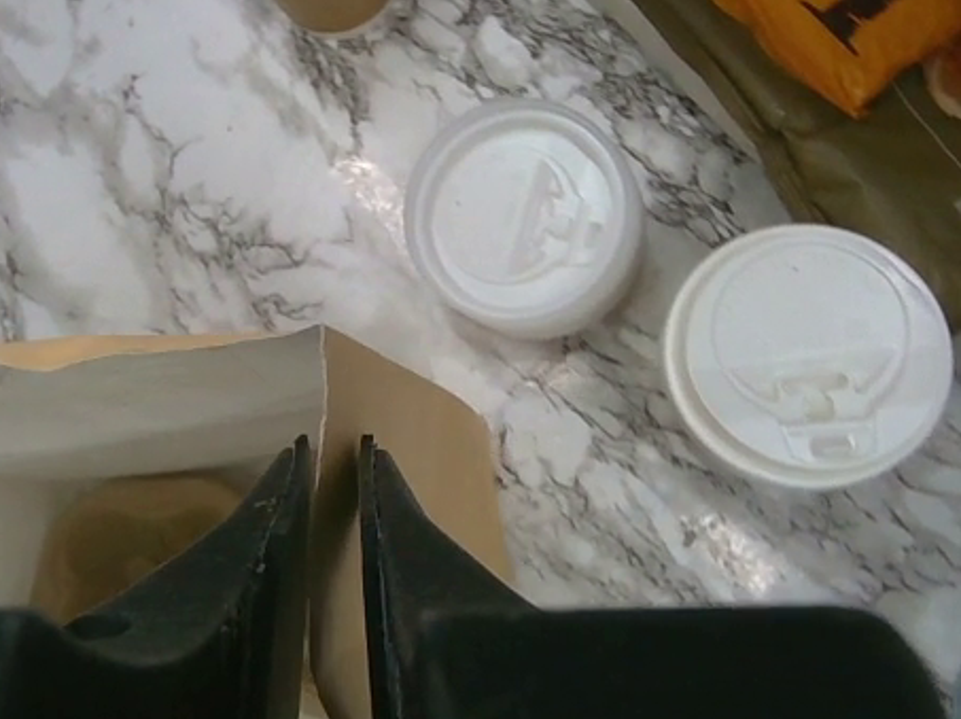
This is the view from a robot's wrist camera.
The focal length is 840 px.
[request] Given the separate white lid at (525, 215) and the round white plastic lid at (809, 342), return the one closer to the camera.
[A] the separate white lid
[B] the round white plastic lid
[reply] B
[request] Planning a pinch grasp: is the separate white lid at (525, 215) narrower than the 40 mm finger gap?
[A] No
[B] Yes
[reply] A
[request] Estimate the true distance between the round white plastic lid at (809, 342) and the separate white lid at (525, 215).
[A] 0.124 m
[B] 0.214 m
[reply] A
